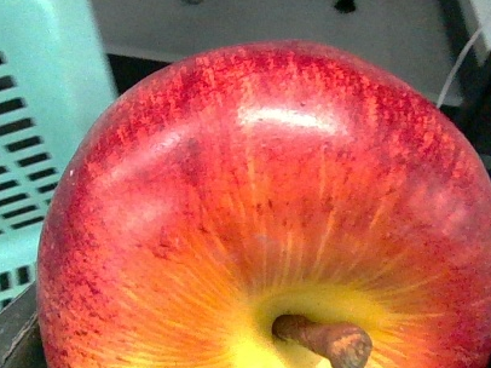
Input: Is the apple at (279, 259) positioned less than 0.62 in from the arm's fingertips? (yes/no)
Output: No.
